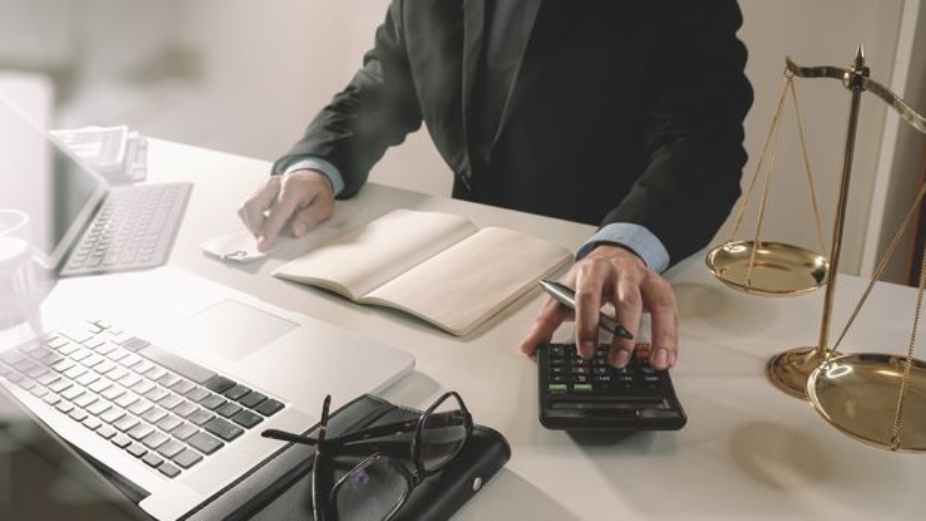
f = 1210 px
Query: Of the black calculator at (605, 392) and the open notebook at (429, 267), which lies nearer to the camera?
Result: the black calculator
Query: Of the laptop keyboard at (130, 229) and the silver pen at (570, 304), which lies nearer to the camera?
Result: the silver pen
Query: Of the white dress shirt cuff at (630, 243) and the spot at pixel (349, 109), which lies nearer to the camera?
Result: the white dress shirt cuff at (630, 243)
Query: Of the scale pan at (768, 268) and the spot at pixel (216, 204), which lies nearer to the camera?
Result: the scale pan at (768, 268)
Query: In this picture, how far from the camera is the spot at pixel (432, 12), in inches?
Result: 58.9 inches
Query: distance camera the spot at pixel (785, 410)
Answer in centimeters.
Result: 98.2 centimeters
